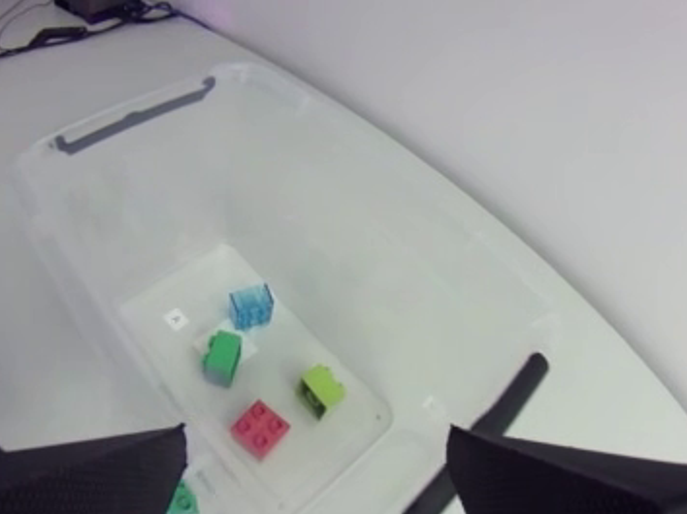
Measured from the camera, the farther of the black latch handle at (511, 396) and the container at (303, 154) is the container.
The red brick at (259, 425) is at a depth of 0.309m.
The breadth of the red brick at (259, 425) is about 0.033m.
